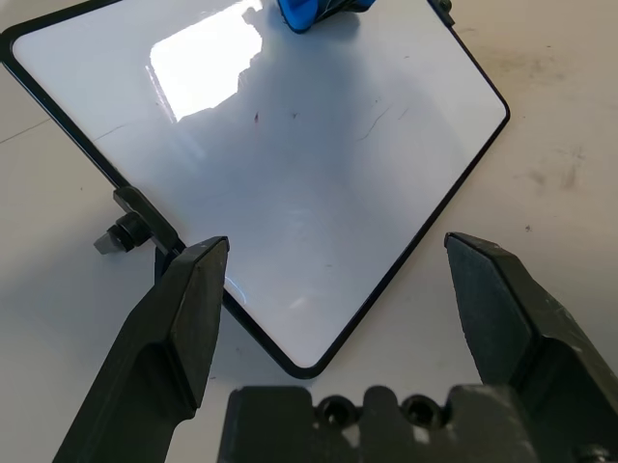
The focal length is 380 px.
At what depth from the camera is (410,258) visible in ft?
0.789

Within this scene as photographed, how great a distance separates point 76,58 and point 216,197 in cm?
9.3

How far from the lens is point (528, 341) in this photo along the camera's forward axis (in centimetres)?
7.5

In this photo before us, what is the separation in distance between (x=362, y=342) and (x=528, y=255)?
0.401ft

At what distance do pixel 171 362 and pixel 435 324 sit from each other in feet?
0.541

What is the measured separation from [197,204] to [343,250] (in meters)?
0.084

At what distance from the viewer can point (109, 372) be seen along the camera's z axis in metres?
0.069

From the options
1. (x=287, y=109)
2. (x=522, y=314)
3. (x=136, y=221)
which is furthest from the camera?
(x=287, y=109)

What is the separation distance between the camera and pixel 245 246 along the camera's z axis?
0.195 m

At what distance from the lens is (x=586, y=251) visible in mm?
239

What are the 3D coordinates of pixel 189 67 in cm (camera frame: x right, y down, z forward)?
(-6.6, -9.1, 20.8)

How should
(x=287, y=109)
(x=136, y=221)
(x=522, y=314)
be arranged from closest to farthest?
(x=522, y=314), (x=136, y=221), (x=287, y=109)

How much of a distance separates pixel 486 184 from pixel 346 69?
0.132 m

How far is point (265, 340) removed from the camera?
186 millimetres

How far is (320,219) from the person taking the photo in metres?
0.218

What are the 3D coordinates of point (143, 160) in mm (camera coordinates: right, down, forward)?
(-81, -35, 184)

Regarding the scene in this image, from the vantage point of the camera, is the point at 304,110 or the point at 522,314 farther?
the point at 304,110

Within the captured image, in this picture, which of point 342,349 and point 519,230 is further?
point 519,230

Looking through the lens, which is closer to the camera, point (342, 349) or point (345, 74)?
point (342, 349)

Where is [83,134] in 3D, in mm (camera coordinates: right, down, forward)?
(-105, -46, 175)

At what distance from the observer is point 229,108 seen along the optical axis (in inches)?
8.34

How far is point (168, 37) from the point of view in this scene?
0.207m

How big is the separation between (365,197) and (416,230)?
0.137ft
